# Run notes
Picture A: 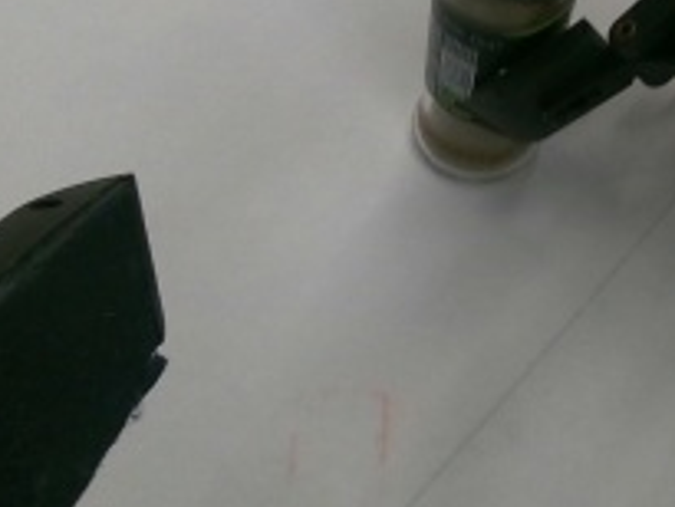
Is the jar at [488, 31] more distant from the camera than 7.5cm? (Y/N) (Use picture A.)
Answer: Y.
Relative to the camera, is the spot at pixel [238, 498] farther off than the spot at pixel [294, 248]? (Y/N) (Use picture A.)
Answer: N.
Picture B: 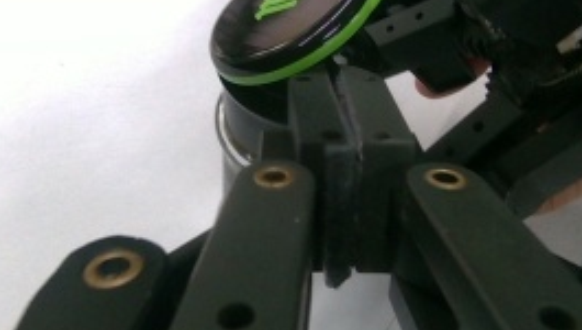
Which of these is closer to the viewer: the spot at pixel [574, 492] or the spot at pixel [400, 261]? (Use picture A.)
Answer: spot at pixel [574, 492]
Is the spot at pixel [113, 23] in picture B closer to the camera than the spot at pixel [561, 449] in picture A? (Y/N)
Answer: N.
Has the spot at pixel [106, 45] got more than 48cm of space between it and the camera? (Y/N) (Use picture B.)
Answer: N.
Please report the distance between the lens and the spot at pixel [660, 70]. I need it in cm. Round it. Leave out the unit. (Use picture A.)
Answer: 16
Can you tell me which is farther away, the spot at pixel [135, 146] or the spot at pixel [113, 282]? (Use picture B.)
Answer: spot at pixel [135, 146]
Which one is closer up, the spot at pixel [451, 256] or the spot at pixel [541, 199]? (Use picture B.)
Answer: spot at pixel [451, 256]
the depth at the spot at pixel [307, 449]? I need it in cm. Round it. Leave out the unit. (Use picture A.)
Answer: 18
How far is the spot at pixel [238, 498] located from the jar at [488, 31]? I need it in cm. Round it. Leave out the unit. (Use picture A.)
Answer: 13
